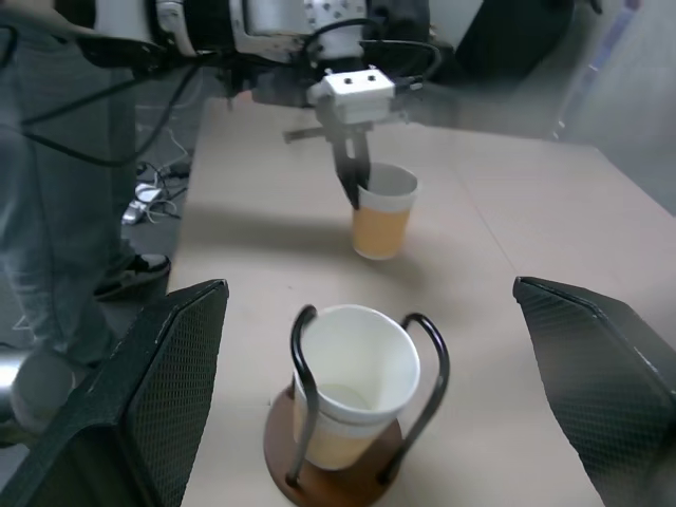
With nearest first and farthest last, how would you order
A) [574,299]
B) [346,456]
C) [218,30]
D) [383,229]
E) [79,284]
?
[574,299], [346,456], [218,30], [383,229], [79,284]

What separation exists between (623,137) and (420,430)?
0.912 meters

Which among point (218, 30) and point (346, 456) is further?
point (218, 30)

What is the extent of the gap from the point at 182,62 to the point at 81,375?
0.325 meters

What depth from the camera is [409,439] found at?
0.816ft

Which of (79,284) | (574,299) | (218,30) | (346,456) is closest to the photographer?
(574,299)

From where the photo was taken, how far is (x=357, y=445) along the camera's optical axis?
25.4cm

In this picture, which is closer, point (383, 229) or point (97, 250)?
point (383, 229)

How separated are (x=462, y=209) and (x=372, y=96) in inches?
11.91

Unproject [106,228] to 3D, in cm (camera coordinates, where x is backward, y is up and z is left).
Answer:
(-91.8, 5.5, 50.3)

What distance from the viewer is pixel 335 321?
25.1 centimetres

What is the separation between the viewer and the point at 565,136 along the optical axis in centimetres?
99.8

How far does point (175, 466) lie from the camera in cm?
7.0

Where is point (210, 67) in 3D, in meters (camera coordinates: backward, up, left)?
(-0.373, 0.168, 0.110)

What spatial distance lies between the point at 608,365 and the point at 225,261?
0.395 m

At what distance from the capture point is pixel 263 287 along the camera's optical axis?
0.415 m

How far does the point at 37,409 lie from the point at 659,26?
1.174 m

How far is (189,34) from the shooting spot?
33.2cm

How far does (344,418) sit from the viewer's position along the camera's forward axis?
0.223 m

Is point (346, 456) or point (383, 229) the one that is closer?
point (346, 456)

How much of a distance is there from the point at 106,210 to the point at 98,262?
0.123m

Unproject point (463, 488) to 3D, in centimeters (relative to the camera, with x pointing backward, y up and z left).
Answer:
(-30.6, -17.4, -9.7)

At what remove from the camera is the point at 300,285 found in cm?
42.5
